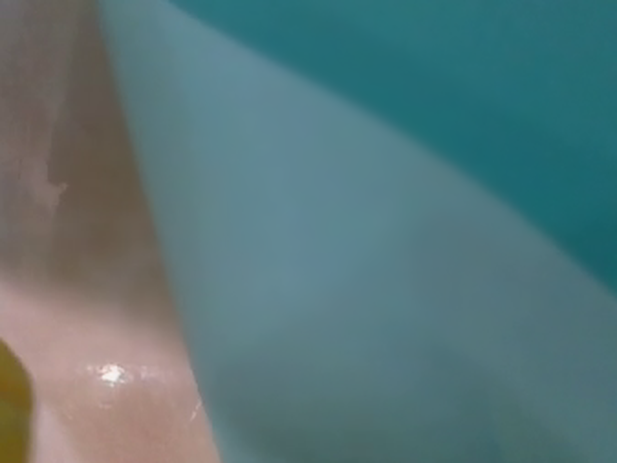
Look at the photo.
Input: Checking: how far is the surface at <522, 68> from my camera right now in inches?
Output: roughly 2.6 in
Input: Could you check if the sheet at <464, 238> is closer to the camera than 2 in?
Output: no
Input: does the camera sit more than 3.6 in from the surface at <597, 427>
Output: no
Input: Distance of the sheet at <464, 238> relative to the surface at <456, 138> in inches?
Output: roughly 0.4 in
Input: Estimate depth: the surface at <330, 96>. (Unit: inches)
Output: roughly 3.0 in
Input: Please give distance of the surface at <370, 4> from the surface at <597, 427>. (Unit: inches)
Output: roughly 1.7 in
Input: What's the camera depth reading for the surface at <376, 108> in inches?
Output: roughly 2.9 in
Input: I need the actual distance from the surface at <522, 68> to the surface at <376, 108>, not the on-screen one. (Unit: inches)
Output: roughly 0.5 in
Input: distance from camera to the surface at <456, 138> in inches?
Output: roughly 2.8 in
